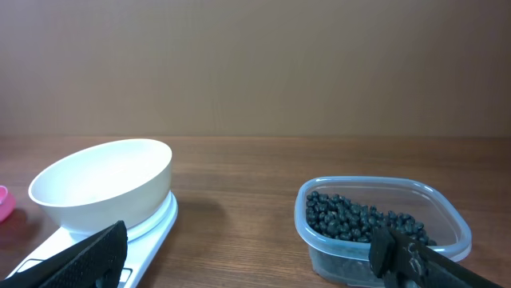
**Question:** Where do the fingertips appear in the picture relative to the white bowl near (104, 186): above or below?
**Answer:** below

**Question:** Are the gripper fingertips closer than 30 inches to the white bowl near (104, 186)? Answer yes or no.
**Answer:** yes

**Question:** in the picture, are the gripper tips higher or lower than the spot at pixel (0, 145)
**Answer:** lower

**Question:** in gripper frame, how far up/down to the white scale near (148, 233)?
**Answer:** down by 16.7 centimetres

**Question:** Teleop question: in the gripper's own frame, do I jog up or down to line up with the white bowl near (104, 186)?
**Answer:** down

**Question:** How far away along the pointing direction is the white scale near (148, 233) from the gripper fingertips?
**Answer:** 17.7 centimetres

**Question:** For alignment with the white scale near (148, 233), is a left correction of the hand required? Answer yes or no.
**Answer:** yes

